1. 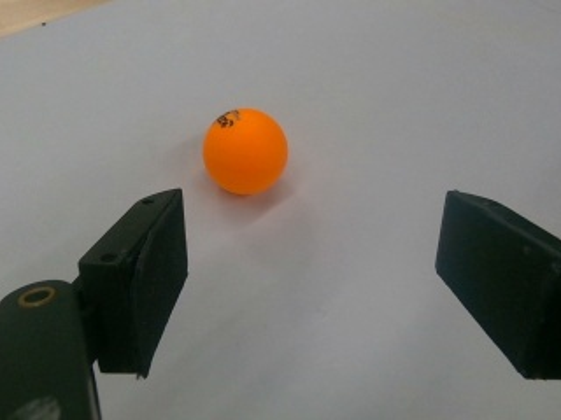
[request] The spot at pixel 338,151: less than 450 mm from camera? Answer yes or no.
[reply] yes
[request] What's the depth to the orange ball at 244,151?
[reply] It's 166 mm away.
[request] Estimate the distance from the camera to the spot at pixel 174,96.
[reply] That's 223 mm.
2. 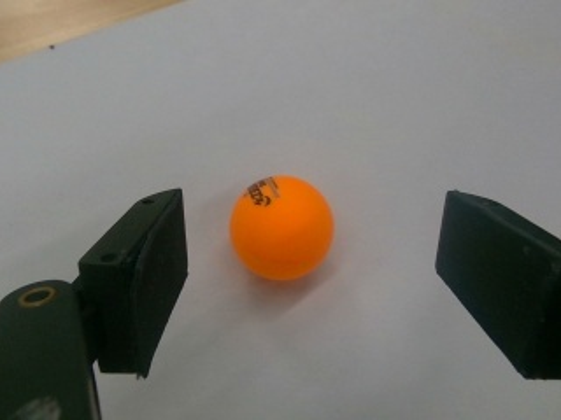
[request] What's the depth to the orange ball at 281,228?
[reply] I'd estimate 132 mm.
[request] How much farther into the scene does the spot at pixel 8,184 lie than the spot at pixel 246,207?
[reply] About 29 mm further away.
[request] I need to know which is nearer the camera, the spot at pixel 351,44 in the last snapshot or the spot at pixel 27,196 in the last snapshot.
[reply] The spot at pixel 27,196 in the last snapshot is nearer the lens.
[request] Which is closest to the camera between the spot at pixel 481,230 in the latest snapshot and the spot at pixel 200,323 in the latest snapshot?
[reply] It's the spot at pixel 481,230 in the latest snapshot.
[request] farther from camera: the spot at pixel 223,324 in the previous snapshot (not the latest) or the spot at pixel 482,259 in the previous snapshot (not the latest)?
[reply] I think the spot at pixel 223,324 in the previous snapshot (not the latest).
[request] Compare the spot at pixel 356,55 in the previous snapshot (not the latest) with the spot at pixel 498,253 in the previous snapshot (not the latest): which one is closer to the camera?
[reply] The spot at pixel 498,253 in the previous snapshot (not the latest) sits closer.
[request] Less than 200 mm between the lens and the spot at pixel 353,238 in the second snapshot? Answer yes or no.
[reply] yes
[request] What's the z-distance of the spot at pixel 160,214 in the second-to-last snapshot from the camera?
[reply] 84 mm.
